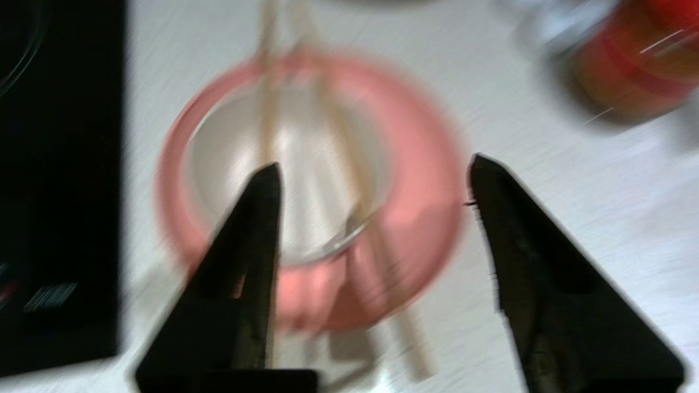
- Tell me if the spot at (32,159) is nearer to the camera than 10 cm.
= No.
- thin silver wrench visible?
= No.
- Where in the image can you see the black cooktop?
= (32,151)
